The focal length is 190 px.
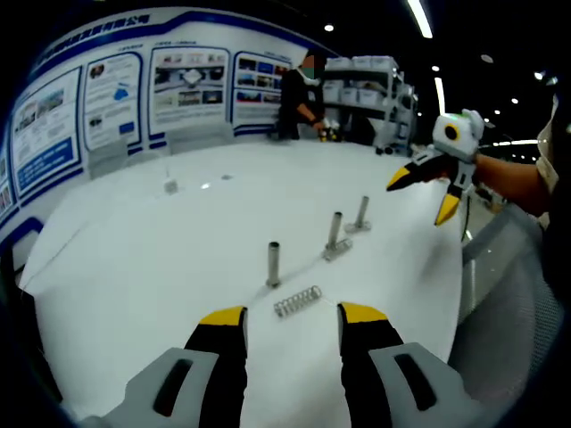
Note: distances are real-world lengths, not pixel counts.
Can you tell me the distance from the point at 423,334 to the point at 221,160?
0.773 meters

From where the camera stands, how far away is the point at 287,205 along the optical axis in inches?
14.90

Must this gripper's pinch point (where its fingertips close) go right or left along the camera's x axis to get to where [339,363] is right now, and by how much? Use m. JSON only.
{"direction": "right", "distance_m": 0.041}

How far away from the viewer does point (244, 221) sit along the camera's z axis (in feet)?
1.038

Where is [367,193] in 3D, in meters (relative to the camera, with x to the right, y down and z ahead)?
(0.211, -0.065, 0.473)

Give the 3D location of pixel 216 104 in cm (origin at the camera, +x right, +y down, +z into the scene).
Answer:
(-83.4, -131.5, 179.6)

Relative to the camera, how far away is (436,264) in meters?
0.235

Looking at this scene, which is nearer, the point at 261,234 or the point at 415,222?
the point at 261,234

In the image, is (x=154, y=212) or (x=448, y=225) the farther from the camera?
(x=448, y=225)

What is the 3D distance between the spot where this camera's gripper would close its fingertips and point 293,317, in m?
0.066

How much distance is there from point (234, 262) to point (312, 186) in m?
0.315

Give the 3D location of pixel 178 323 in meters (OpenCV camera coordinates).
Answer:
(-0.109, 0.105, 0.144)

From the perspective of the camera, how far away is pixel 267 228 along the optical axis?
302 millimetres

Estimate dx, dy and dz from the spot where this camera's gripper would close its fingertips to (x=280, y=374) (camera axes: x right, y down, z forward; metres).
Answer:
(-0.010, 0.070, 0.000)

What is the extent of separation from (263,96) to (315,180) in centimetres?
225.8

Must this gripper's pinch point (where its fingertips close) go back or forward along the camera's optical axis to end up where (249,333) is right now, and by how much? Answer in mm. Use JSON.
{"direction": "forward", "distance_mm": 34}

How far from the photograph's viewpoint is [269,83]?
6.872ft

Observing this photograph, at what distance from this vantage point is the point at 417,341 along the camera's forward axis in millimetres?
131

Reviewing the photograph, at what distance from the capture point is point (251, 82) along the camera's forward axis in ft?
6.311

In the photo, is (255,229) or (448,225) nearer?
(255,229)

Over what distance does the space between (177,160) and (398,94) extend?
3048mm

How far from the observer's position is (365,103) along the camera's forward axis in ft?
7.054

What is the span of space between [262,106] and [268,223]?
2.446 meters

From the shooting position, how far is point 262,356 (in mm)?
130

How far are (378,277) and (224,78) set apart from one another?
2.409 meters

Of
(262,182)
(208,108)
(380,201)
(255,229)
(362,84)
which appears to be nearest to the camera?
(255,229)

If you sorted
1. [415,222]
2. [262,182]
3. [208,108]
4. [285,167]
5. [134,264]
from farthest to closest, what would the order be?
[208,108]
[285,167]
[262,182]
[415,222]
[134,264]
